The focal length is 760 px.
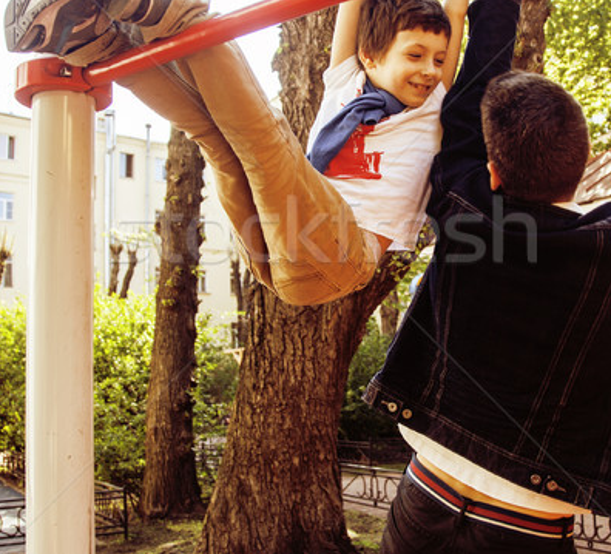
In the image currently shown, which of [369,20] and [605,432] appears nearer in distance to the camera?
[605,432]

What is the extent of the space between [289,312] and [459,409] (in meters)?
3.43

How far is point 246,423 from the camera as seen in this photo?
5.14 meters

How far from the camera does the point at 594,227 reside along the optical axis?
1476 mm

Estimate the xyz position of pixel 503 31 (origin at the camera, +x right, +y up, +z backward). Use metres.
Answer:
(0.49, 0.60, -1.81)

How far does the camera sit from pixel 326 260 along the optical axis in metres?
1.82

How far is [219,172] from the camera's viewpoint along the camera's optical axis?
179 centimetres

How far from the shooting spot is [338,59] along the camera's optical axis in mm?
2217

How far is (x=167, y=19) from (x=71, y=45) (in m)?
0.20

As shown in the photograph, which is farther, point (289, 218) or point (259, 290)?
point (259, 290)

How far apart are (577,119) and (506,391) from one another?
0.57m

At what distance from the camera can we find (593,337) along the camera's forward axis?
149 cm

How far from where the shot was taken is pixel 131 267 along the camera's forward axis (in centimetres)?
1775

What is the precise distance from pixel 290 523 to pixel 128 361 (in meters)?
5.57

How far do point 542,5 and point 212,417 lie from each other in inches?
228

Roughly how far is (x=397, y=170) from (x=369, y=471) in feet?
24.2

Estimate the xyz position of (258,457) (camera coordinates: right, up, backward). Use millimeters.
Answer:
(-311, -1195, -5121)

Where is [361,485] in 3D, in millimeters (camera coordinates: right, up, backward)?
(767, -2817, -10448)

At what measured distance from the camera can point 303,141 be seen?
16.0 ft

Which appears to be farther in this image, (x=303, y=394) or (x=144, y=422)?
(x=144, y=422)

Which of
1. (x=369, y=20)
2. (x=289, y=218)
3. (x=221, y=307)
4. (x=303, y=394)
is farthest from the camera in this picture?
(x=221, y=307)

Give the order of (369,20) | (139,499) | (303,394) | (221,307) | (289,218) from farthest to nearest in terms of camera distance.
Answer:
(221,307) > (139,499) > (303,394) > (369,20) > (289,218)

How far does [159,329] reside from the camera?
8274 mm
